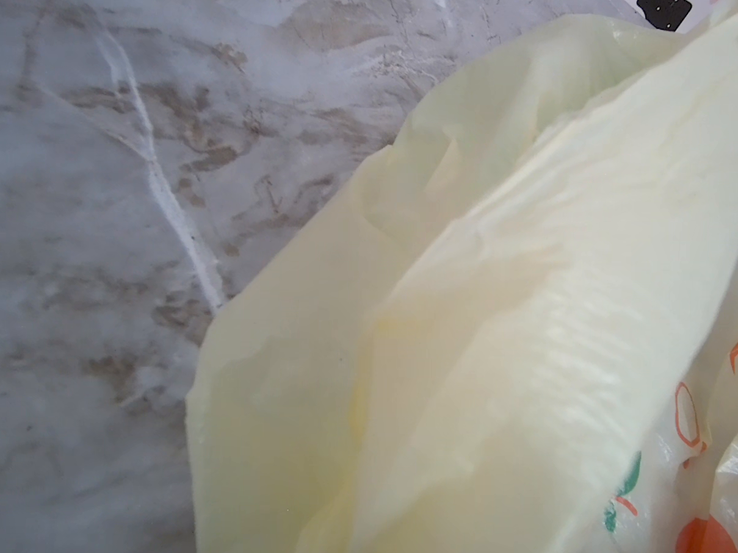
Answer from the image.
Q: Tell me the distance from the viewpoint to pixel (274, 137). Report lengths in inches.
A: 7 in.
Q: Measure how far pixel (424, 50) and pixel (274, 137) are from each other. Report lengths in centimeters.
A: 11 cm.
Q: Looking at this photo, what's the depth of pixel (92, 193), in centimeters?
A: 14 cm.
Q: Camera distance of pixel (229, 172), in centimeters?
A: 16 cm.
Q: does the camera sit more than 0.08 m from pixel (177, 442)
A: Yes.
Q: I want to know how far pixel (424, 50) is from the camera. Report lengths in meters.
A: 0.23 m.
